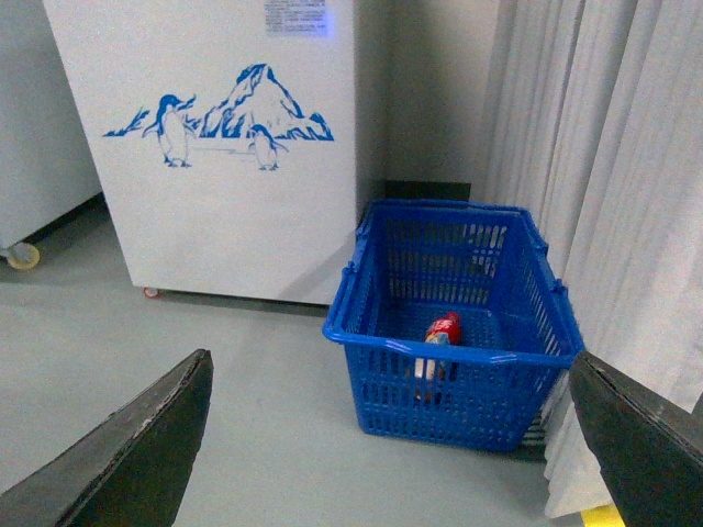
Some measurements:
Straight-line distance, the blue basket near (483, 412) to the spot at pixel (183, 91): 68 centimeters.
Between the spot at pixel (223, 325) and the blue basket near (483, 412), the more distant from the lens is the spot at pixel (223, 325).
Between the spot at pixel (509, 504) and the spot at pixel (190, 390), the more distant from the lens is the spot at pixel (509, 504).
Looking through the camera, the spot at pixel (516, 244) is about 83 centimeters away.
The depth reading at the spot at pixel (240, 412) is 76 centimeters.
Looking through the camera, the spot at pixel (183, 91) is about 71 centimeters away.
